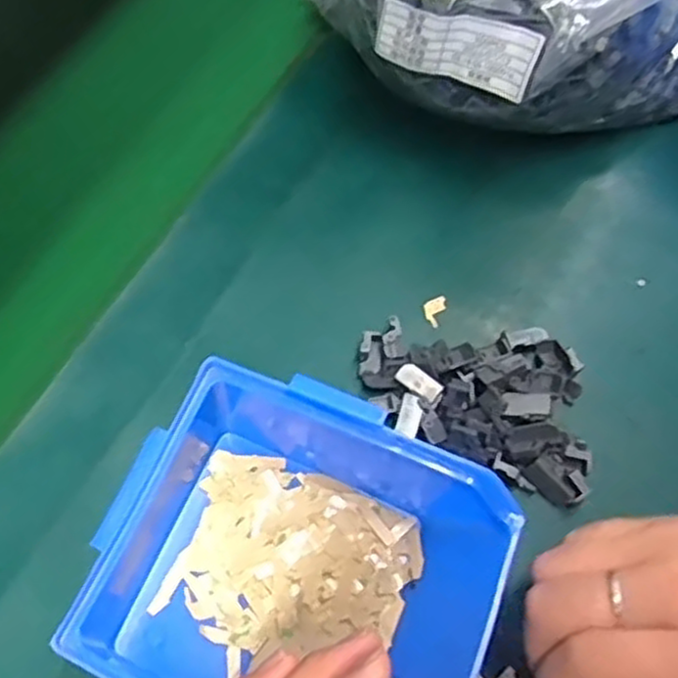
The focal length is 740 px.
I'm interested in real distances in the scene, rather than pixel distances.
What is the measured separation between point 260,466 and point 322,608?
6.6 cm

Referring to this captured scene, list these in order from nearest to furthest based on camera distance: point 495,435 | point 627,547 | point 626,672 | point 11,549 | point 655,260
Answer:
point 626,672, point 627,547, point 11,549, point 495,435, point 655,260

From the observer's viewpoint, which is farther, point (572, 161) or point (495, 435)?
point (572, 161)

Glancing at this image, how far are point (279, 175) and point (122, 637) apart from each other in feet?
0.802

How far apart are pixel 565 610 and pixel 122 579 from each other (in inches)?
6.76

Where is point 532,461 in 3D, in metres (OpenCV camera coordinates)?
(0.083, 0.054, 0.339)

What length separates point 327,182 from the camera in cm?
39.9

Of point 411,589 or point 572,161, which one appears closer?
point 411,589

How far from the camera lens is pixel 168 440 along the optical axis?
0.270 metres

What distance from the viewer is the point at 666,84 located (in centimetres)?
41.8

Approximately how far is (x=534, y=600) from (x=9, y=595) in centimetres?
20.6

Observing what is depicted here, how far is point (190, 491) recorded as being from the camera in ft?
1.056

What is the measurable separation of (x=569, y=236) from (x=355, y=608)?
0.225m

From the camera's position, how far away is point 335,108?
42.2 centimetres

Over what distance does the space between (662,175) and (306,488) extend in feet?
0.883

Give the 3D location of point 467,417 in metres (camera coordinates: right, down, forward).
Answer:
(0.056, 0.035, 0.342)

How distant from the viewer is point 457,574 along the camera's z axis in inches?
12.10

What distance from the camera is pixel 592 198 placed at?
428 mm

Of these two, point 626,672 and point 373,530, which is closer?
point 626,672

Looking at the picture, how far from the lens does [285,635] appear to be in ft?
0.981

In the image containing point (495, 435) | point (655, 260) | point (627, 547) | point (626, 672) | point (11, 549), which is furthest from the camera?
point (655, 260)

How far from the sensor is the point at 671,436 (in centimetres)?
35.8

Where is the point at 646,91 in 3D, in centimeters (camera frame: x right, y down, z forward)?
(15.5, -12.7, 40.9)
